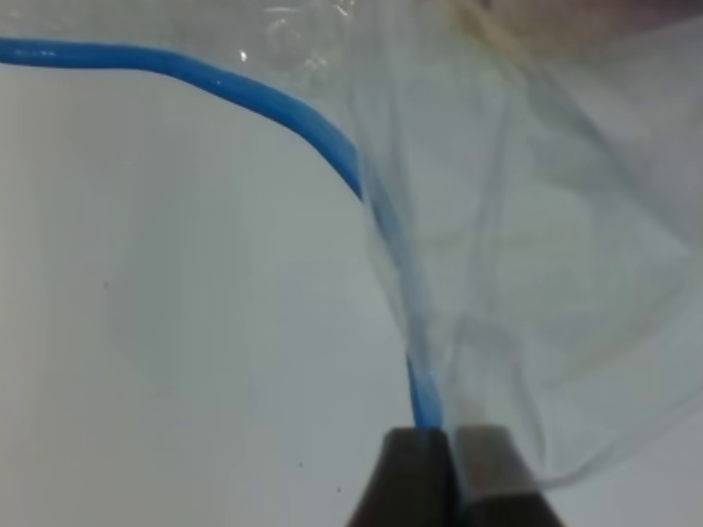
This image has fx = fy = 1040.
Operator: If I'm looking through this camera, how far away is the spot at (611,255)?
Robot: 19.6 cm
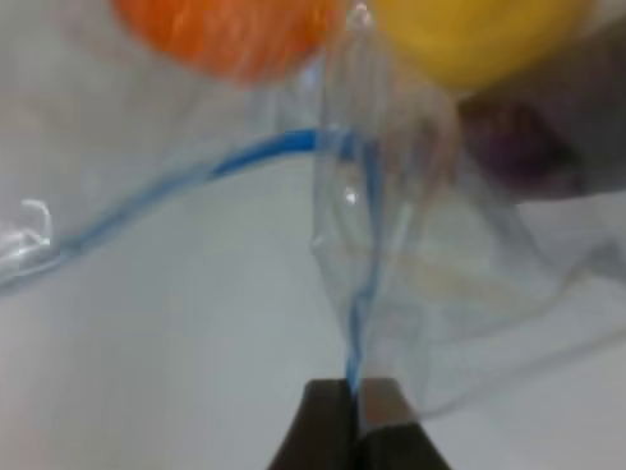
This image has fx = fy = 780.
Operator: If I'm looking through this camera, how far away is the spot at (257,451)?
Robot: 25.2 cm
